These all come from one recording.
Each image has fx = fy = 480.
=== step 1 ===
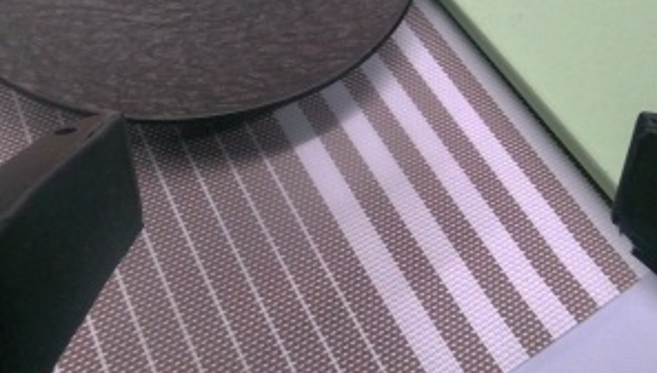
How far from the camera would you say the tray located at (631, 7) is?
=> 9.4in.
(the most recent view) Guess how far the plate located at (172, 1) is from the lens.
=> 8.2in.
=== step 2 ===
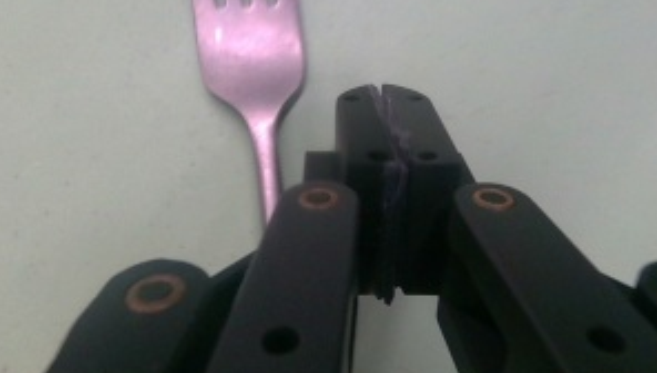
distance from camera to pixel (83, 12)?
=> 4.3in.
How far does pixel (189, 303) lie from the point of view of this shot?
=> 2.5in.
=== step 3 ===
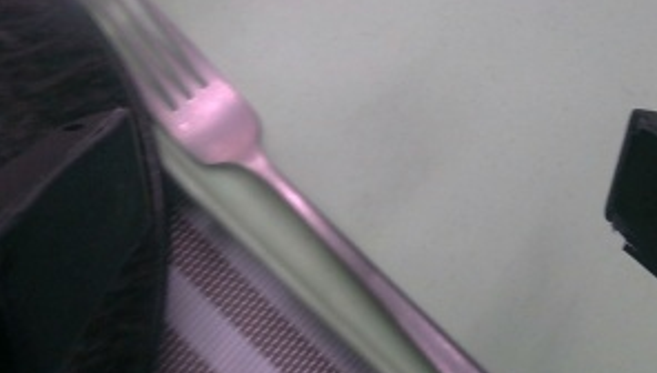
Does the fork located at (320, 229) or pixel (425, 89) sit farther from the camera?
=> Pixel (425, 89).
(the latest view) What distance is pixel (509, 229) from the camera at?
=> 6.0in.
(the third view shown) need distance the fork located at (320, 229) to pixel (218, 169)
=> 1.4in.
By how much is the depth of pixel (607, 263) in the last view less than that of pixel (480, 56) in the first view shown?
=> 2.6in.
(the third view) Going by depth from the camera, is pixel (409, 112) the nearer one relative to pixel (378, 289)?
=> No.
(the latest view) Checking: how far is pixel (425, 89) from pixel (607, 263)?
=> 3.3in.
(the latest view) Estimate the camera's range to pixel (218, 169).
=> 5.6in.
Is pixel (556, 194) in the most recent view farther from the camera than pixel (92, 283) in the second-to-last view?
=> Yes.
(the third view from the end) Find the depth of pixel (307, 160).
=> 7.4in.
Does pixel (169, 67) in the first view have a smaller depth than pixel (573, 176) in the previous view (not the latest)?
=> No.
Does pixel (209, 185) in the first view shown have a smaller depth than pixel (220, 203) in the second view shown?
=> No.
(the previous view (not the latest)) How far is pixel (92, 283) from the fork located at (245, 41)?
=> 2.5in.
